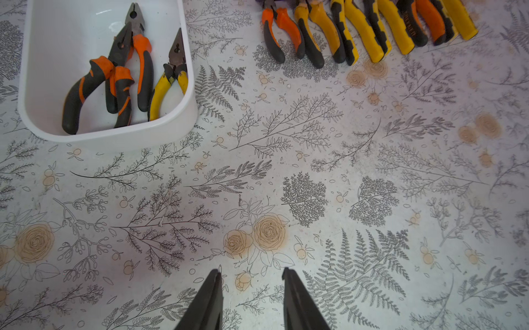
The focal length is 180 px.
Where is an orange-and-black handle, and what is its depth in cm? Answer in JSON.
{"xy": [102, 66], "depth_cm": 21.5}
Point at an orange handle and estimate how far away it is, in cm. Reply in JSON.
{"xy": [427, 9], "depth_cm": 29.7}
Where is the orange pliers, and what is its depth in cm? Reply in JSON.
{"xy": [272, 14], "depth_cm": 26.6}
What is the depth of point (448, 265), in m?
0.214
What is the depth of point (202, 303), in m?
0.071
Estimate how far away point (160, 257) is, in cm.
19.9
